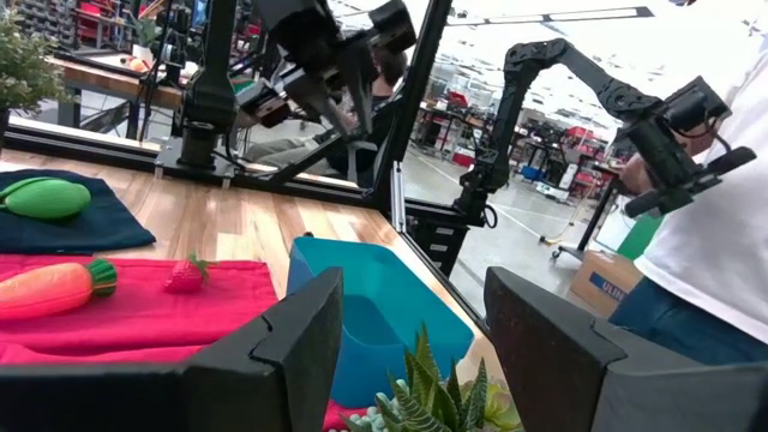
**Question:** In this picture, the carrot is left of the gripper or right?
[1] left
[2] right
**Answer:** [1] left

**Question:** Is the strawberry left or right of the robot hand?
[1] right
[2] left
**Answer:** [2] left

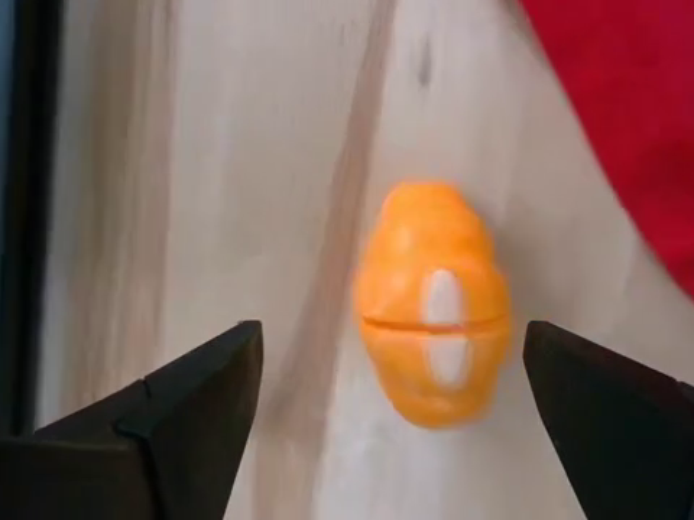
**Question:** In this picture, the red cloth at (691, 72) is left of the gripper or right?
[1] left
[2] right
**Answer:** [2] right

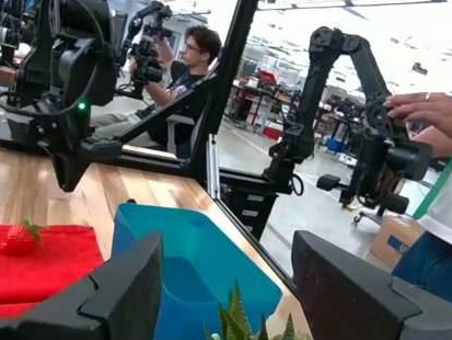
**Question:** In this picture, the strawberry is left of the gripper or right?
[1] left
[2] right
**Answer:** [1] left

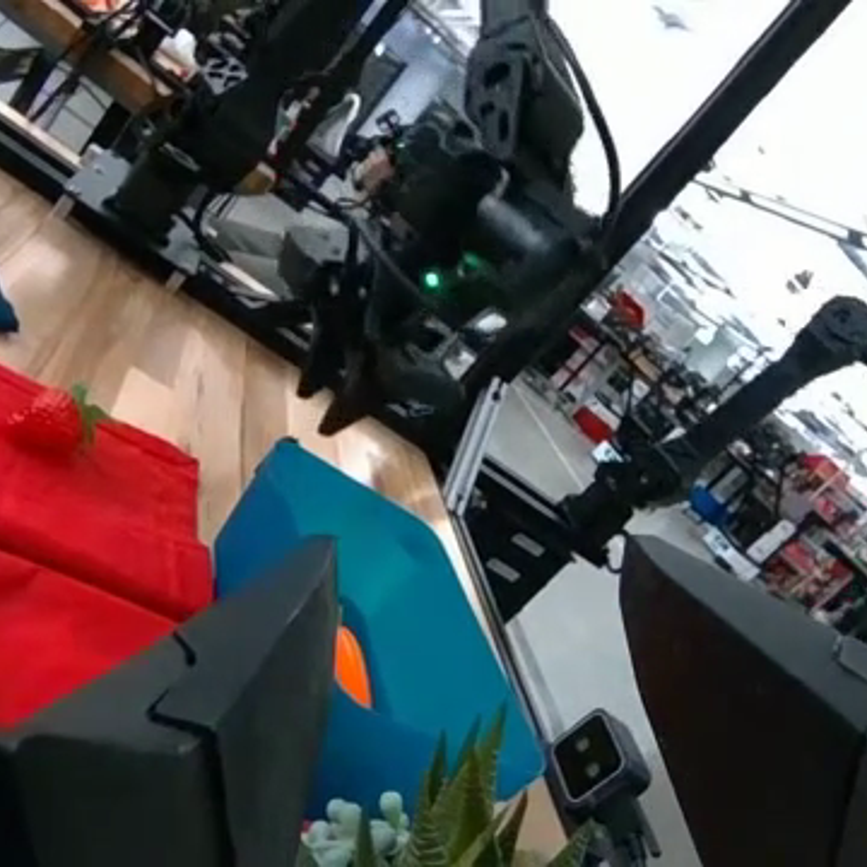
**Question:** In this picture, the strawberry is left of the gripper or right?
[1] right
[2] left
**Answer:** [2] left

